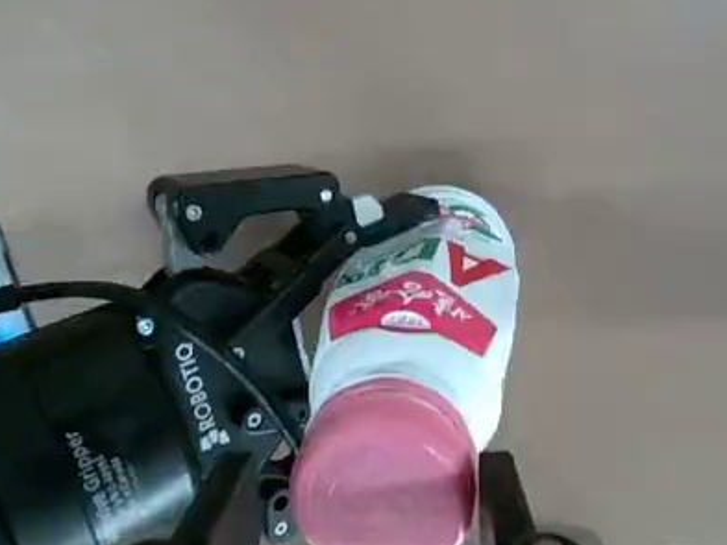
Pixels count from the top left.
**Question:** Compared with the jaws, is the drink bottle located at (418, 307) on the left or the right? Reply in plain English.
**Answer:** The side of the gripper that the drink bottle located at (418, 307) is on is the right.

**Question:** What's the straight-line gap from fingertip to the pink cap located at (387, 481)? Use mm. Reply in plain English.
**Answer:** The straight-line distance between the gripper tips and the pink cap located at (387, 481) is 8 millimetres.

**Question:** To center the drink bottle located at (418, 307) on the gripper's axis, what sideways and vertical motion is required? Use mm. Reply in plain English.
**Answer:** The alignment correction needed for the drink bottle located at (418, 307) in the tool frame is 10 millimetres to the right and 29 millimetres up.

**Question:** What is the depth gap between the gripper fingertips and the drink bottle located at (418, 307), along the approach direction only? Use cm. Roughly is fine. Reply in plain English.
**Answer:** The remaining forward travel before the fingers are even with the drink bottle located at (418, 307) is 4 centimetres.

